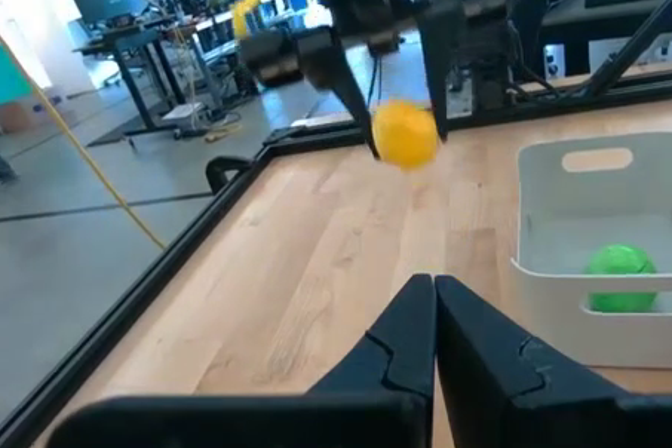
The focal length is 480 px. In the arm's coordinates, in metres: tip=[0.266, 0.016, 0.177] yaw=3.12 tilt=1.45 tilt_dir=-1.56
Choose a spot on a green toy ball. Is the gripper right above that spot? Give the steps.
Green toy ball: at (620, 258)
Where the gripper would land: below the image
Offset right in the image: about 0.118 m
Offset up in the image: about 0.186 m
Image right, in the arm's axes = (cos(yaw), sin(yaw)) = (cos(3.12), sin(3.12)) = (-1.000, 0.022)
Image up, in the arm's axes = (-sin(yaw), cos(yaw)) = (-0.022, -1.000)
Move = offset right * image right + offset up * image up = 0.118 * (-1.000, 0.022) + 0.186 * (-0.022, -1.000) = (-0.122, -0.183) m
New position = tip + move = (0.266, 0.016) + (-0.122, -0.183) = (0.144, -0.167) m
Distance to move = sqrt((-0.122)^2 + (-0.183)^2) = 0.220 m
Lined up (within 0.02 m)? 0.220 >= 0.02, so no
